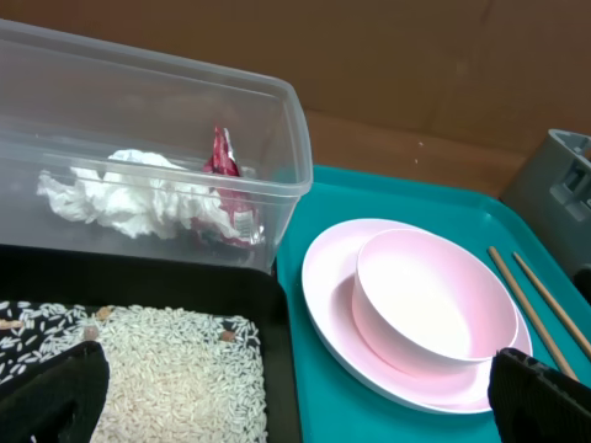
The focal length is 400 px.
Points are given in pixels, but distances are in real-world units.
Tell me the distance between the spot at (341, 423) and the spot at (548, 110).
roughly 629 millimetres
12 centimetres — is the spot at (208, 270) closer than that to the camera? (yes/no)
no
